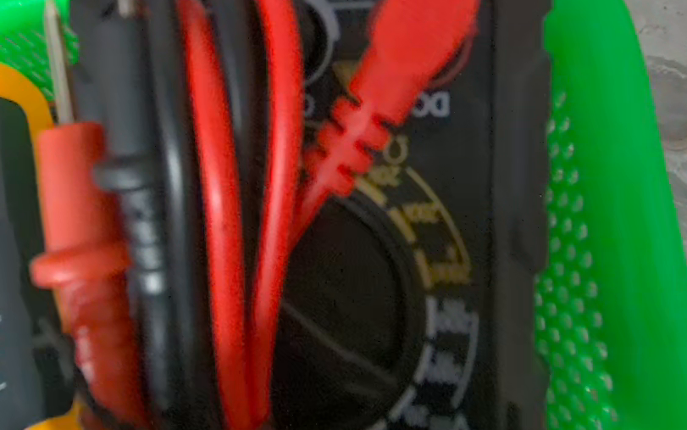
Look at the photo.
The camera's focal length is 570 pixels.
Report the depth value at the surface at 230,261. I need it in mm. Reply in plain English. Seen from the camera, the surface at 230,261 lies at a depth of 64 mm.
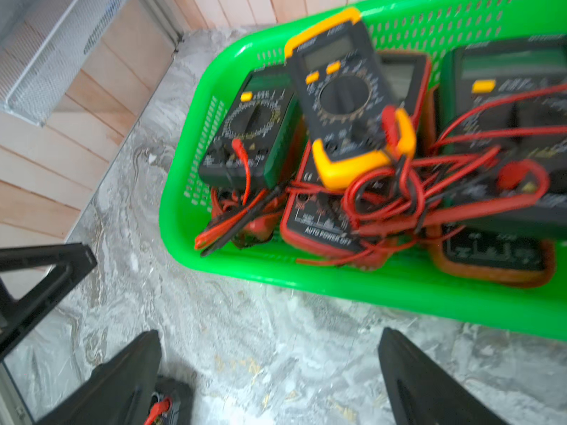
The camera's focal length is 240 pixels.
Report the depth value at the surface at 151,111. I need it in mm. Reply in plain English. Seen from the camera, the surface at 151,111 lies at a depth of 479 mm.
